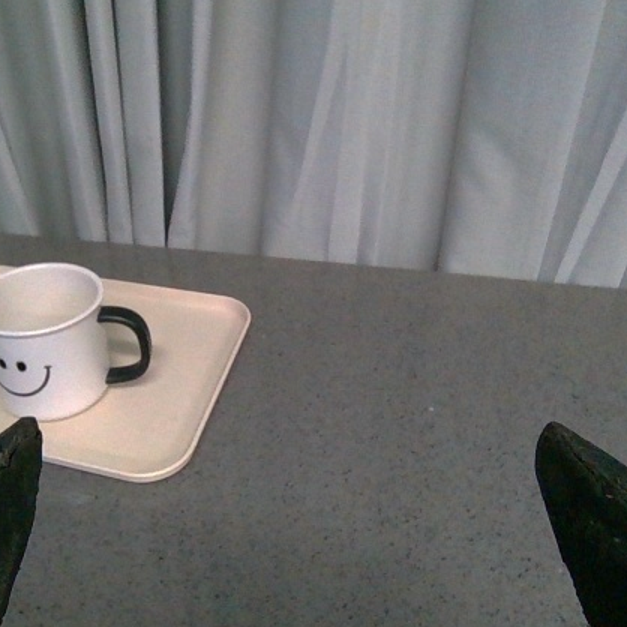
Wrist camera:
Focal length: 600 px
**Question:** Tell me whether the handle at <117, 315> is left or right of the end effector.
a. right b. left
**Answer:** b. left

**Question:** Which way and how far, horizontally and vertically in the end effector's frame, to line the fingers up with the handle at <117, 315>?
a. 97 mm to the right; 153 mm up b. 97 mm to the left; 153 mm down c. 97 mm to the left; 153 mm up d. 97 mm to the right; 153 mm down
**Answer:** b. 97 mm to the left; 153 mm down

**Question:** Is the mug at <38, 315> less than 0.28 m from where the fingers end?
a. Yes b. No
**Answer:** b. No

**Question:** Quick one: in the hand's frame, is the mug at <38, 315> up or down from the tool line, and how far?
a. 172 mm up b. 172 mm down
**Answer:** b. 172 mm down

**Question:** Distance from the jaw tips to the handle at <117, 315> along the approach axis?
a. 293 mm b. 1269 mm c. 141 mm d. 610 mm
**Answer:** a. 293 mm

